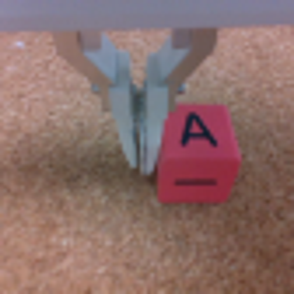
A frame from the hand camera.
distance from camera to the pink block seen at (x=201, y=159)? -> Roughly 15.6 centimeters from the viewpoint.
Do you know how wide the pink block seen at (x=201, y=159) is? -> Looks like 3.3 centimeters.
